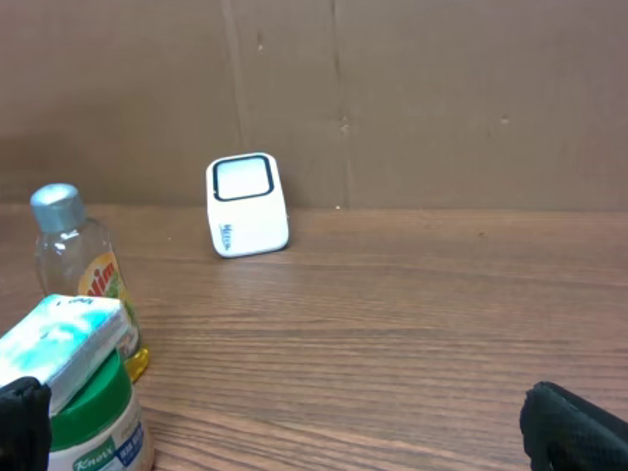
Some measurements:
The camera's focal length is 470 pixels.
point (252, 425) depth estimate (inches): 13
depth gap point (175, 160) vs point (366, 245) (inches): 6
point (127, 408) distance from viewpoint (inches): 11
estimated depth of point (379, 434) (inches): 12
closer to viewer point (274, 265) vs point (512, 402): point (512, 402)
